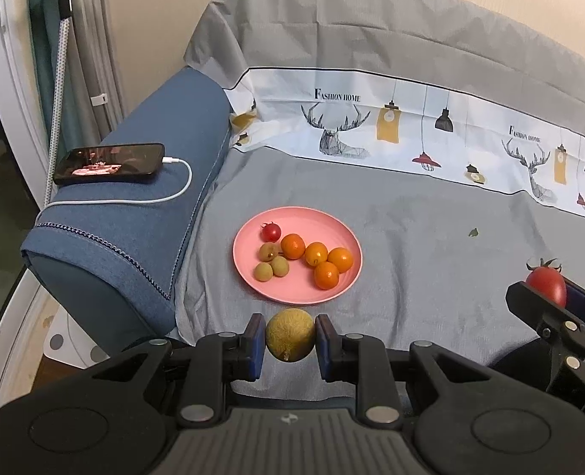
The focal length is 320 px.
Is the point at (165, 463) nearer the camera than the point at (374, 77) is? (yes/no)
yes
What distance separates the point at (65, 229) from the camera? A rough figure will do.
30 cm
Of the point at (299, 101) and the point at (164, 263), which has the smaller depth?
the point at (164, 263)
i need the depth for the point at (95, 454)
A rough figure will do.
4 cm
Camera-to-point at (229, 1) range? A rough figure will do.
63 cm
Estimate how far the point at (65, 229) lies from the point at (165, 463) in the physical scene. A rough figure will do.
35 cm
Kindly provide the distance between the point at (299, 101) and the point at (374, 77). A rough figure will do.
21 cm
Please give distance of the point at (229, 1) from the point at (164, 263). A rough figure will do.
68 cm
